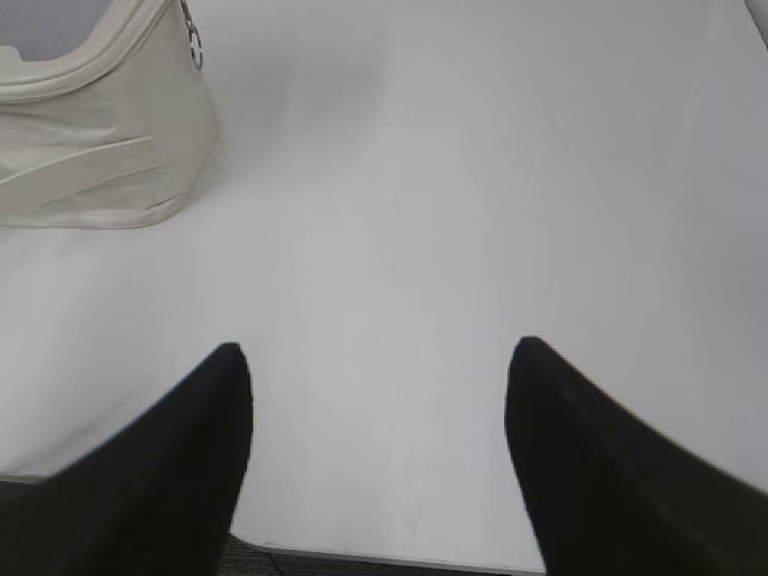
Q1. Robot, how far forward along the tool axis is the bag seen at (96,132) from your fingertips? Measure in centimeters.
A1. 25.4

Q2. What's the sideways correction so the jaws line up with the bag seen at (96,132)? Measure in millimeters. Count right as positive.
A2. -162

